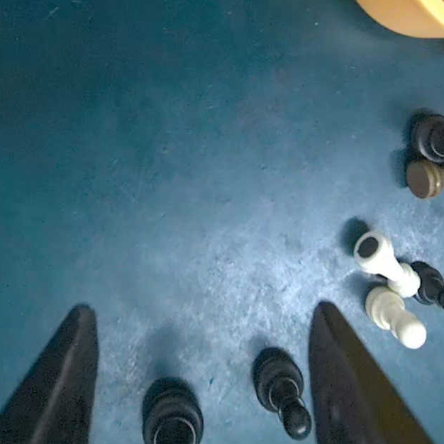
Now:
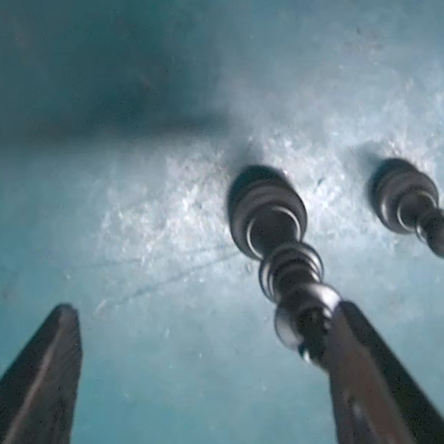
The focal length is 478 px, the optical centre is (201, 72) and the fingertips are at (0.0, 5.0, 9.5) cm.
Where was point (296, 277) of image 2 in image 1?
out of view
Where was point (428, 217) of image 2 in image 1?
[286, 402]
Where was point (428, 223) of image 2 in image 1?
[285, 408]
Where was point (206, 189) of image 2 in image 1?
[122, 407]
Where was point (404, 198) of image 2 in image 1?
[273, 385]
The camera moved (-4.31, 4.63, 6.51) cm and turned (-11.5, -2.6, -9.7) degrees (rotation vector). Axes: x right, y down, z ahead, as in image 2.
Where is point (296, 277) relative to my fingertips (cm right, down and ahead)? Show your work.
In image 1: out of view, so can't triangulate
Estimated depth ≈ 12.0 cm
Right of the camera ≈ 2.4 cm
Down from the camera ≈ 4.8 cm
From the fingertips = (right, down, depth) − fingertips = (2.4, 4.8, 12.0) − (0.0, 5.0, 9.5) = (2.4, -0.2, 2.5) cm
Between the fingers? no
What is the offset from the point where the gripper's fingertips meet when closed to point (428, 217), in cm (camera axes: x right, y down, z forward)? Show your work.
In image 1: (286, 402)
Lens distortion: small
Without the rotation = (286, 402) rotated by (11.5, 2.6, 9.7) degrees = (254, 288)
Shift in x = 254 − 428 = -174 px
Pixels from centre = 254 − 201 = 53 px
Depth = (focal length × move right − pixels from centre × move ahead) / shift = (478 × (-4.31) − 53 × 6.51) / (-174) = (-2060.18 − 345.03) / (-174) = -2405.21 / (-174) = 13.8 cm
Right of the camera ≈ 6.6 cm
Down from the camera ≈ 3.9 cm
From the fingertips = (right, down, depth) − fingertips = (6.6, 3.9, 13.8) − (0.0, 5.0, 9.5) = (6.6, -1.1, 4.3) cm
Between the fingers? no
